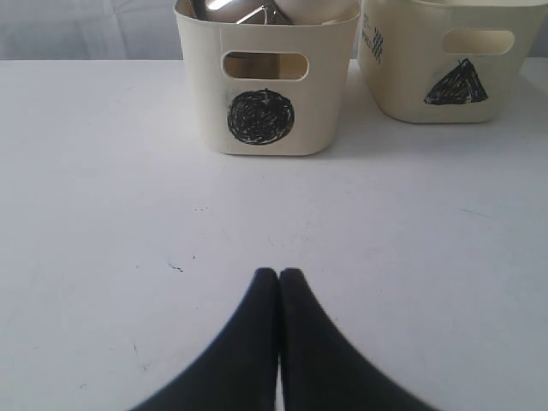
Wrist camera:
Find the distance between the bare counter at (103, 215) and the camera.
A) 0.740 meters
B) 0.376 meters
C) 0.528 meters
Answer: B
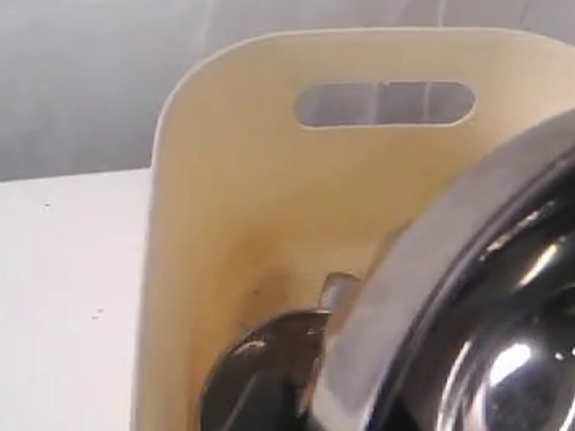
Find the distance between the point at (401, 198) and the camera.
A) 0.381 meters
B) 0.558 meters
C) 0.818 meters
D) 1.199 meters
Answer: A
